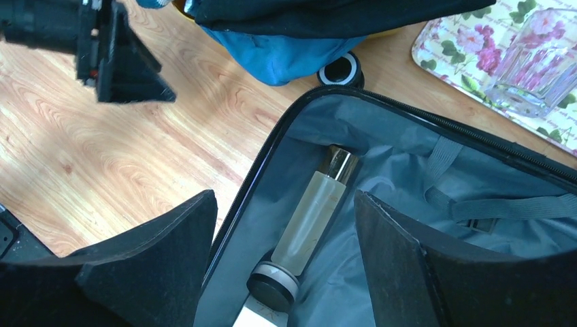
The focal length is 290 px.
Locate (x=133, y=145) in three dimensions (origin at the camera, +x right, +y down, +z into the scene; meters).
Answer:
(-0.235, -0.025, 0.448)

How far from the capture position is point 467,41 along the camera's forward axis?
0.379m

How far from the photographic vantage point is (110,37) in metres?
0.271

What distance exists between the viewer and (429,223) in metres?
0.356

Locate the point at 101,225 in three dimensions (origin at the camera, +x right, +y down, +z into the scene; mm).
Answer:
(-282, 98, 444)

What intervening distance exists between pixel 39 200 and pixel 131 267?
0.536 meters

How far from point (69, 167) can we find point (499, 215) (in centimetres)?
59.7

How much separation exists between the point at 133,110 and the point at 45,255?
266mm

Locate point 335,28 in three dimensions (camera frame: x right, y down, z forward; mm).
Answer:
(41, -109, 239)

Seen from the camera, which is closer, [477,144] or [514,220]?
[477,144]

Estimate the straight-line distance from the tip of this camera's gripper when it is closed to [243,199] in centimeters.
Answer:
14.8

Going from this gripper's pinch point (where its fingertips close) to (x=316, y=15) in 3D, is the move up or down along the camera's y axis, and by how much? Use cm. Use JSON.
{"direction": "up", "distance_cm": 13.9}

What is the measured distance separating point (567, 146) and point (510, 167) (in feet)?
0.507

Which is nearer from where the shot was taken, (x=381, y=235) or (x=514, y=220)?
(x=381, y=235)

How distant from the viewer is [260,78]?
34.0cm

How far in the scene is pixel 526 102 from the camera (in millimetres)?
317

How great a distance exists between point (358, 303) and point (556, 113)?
0.336 m

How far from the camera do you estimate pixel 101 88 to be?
0.291 metres

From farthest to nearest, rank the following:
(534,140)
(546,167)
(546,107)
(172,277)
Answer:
(534,140)
(546,107)
(546,167)
(172,277)

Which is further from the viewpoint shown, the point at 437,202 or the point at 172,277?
the point at 437,202

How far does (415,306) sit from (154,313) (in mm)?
72

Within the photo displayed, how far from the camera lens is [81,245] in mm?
446

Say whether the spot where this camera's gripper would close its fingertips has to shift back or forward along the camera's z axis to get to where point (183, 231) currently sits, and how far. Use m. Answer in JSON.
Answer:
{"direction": "back", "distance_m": 0.046}

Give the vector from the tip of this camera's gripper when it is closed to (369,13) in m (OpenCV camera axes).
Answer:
(0.073, -0.137, 0.083)

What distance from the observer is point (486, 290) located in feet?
0.168

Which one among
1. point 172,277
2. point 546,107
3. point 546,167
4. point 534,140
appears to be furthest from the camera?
point 534,140

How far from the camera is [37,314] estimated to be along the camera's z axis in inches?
1.89
